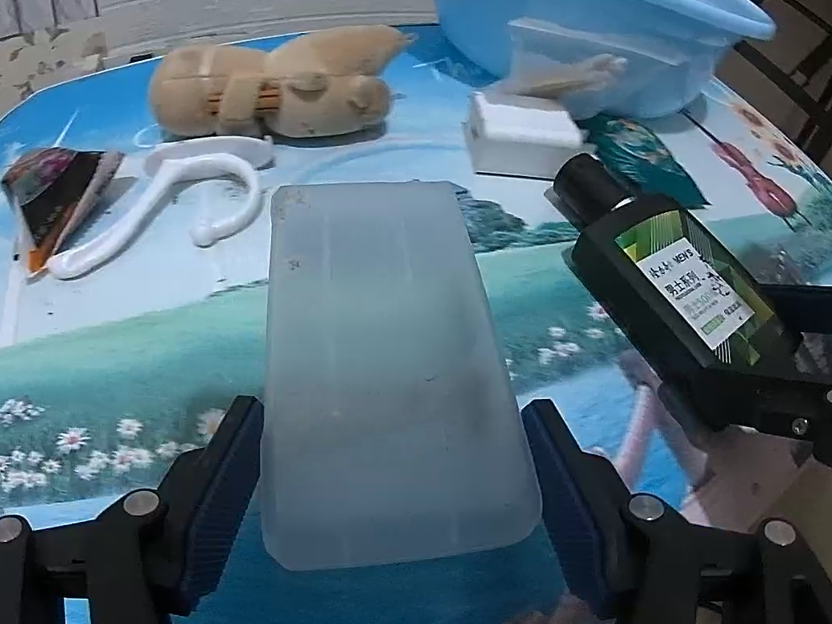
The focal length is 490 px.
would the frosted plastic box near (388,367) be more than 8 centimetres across no
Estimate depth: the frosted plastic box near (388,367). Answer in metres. 0.11 metres
